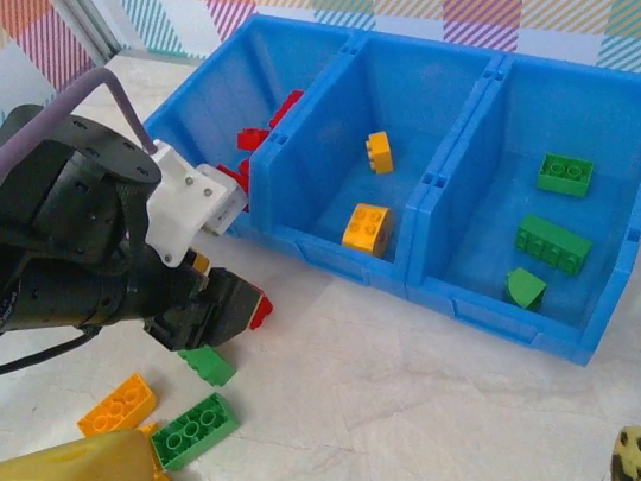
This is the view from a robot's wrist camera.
To drag the green lego seen at [210, 421] away from the centre of the photo, which way should it be pulled, right or left? left
Centered and lined up on top of the blue bin seen at [607, 118], would the green brick seen at [564, 175] extend past both ends of it? no
With the blue bin seen at [607, 118] in the right hand and the green brick seen at [564, 175] in the left, each pinched across its width, which hand has the smaller gap between its fingers, left arm or right arm? left arm
To close the gap between the green lego seen at [210, 421] and the green brick seen at [564, 175] by moving only the green lego seen at [210, 421], which way should the arm slide it in the image, right or left? right
If the blue bin seen at [607, 118] were pushed a little toward the left edge of the frame, would it get farther from the centre? no
